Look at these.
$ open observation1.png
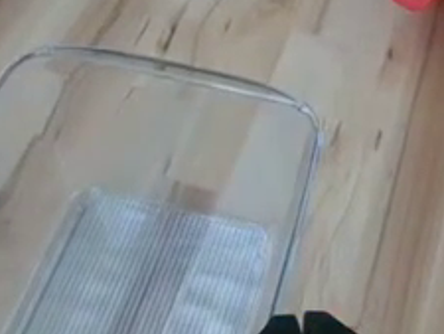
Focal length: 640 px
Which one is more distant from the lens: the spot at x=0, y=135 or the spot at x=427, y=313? The spot at x=0, y=135.
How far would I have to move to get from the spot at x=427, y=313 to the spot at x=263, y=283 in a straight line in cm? Approximately 9.1 centimeters.
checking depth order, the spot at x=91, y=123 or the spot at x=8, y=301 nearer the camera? The spot at x=8, y=301.
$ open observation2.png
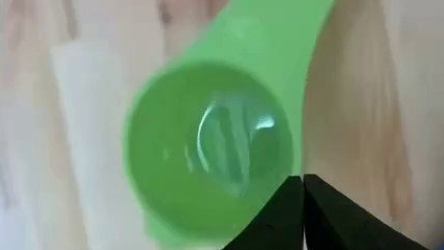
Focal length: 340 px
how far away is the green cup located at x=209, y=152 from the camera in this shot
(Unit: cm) Approximately 16.7 centimeters.
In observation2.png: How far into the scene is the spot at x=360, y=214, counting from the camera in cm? Approximately 7.2 centimeters.
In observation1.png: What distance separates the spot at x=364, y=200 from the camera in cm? Approximately 38.4 centimeters.
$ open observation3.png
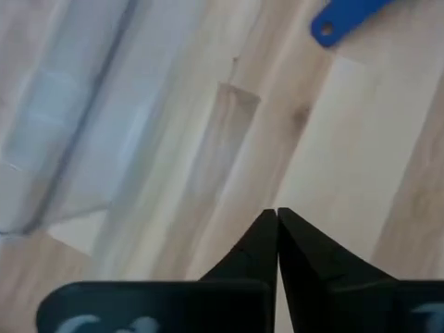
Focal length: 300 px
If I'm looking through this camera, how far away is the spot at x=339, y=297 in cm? Approximately 5.0 centimeters.
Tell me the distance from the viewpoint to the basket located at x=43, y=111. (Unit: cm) Approximately 29.4 centimeters.
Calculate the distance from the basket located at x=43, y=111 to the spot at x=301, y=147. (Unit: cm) Approximately 24.1 centimeters.
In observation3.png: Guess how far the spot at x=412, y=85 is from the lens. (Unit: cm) Approximately 23.3 centimeters.
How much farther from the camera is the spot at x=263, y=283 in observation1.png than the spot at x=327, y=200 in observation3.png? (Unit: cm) 11.7 centimeters.
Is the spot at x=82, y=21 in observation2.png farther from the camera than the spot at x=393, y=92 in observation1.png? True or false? False.
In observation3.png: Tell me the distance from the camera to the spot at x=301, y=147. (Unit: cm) Approximately 24.5 centimeters.
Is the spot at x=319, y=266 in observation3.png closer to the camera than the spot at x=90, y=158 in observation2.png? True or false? True.
